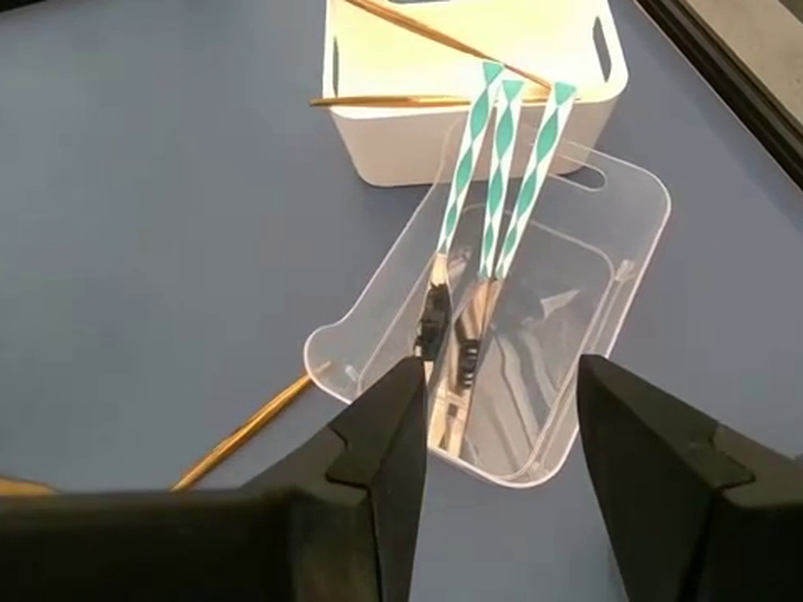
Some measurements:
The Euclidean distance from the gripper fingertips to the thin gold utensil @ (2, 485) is 14.4 inches.
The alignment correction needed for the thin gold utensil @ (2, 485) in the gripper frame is 11.0 inches to the left and 6.4 inches down.
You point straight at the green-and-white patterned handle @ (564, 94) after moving 2.3 inches to the right and 2.3 inches up.
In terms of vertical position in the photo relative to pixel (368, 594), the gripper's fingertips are further up.
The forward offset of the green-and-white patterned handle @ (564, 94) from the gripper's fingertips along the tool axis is 9.5 inches.
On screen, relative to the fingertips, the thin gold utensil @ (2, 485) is lower.
